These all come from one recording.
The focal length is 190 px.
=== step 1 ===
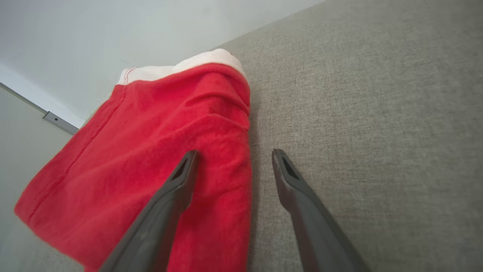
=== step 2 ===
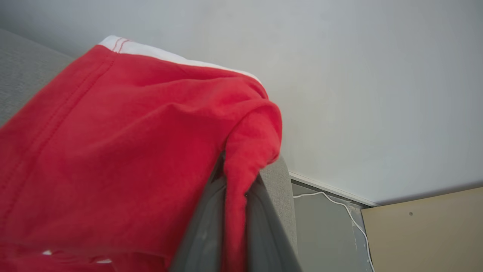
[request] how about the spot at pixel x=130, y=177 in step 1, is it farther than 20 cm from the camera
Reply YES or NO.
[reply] NO.
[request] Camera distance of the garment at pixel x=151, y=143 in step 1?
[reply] 11.8 cm.
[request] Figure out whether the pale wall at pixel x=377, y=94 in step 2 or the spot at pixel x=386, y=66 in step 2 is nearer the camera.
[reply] The spot at pixel x=386, y=66 in step 2.
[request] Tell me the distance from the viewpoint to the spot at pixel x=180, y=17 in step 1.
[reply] 42.1 cm.
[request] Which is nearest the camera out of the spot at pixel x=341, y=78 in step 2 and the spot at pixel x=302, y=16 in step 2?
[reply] The spot at pixel x=302, y=16 in step 2.
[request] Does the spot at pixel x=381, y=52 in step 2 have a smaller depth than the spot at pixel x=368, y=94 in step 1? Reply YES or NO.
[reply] NO.
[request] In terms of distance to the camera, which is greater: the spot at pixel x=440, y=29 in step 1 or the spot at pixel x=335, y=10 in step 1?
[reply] The spot at pixel x=335, y=10 in step 1.
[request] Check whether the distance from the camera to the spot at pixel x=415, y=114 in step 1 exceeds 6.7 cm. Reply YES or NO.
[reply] YES.
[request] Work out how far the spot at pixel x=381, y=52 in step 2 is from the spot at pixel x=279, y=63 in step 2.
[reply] 15.5 cm.
